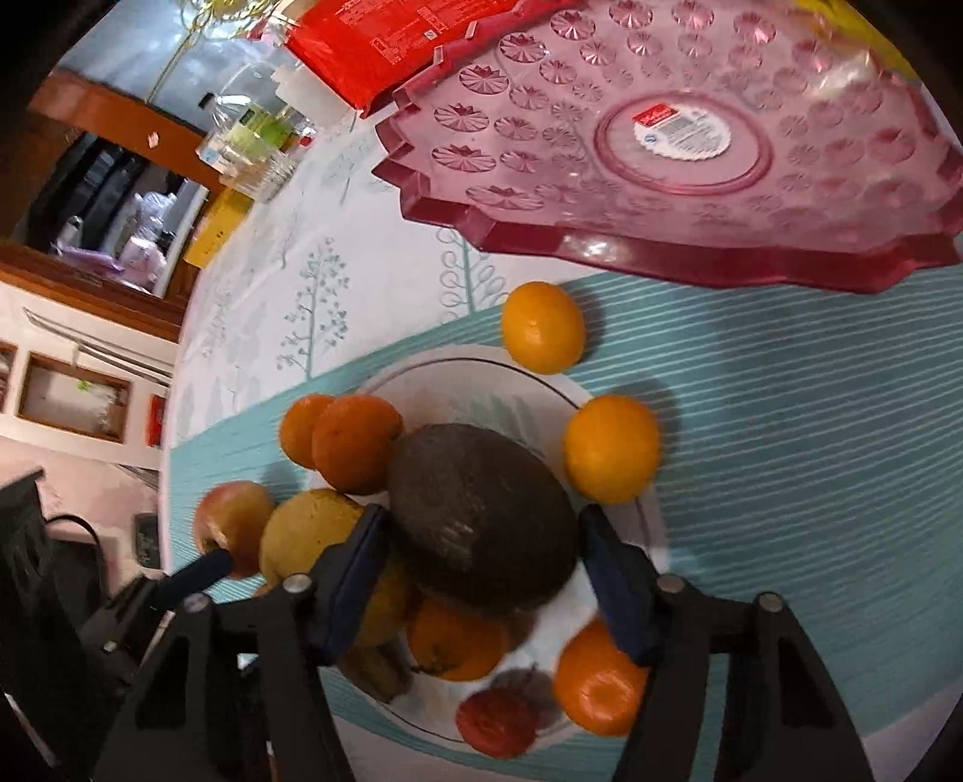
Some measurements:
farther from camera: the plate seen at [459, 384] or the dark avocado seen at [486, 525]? the plate
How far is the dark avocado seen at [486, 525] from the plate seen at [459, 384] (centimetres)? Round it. approx. 9 cm
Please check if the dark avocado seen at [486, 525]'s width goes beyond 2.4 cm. yes
